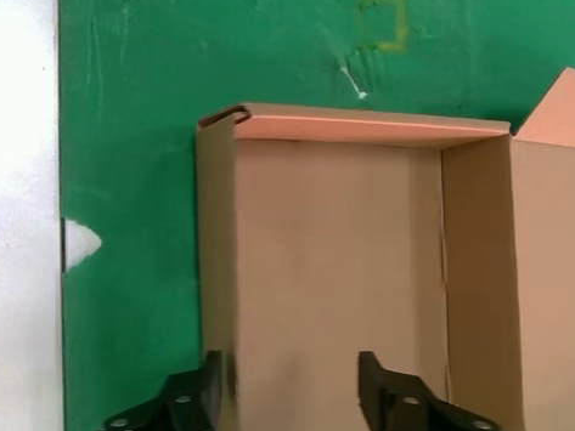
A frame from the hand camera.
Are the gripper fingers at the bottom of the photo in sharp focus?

No, the gripper fingers look somewhat blurry.

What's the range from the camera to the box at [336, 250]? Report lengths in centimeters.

28.7 cm

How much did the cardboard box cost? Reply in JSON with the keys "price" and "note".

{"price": null, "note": "The photo can't show what the box cost."}

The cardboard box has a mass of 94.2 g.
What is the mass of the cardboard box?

The cardboard box has a mass of 94.2 g.

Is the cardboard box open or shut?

The cardboard box is open.

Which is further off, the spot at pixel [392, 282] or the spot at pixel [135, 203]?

The spot at pixel [392, 282]

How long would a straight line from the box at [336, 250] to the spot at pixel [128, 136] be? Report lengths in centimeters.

13.5 cm

